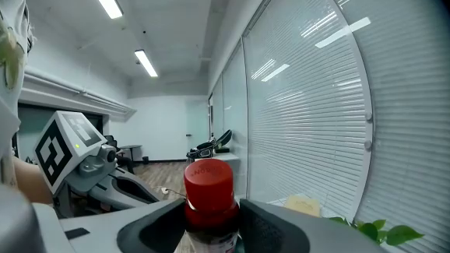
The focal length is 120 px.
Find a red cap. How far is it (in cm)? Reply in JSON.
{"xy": [208, 178], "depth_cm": 7.1}
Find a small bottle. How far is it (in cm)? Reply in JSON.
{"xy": [212, 209], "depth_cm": 7.1}
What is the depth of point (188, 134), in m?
4.353
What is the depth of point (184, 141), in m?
4.359
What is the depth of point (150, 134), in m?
4.156
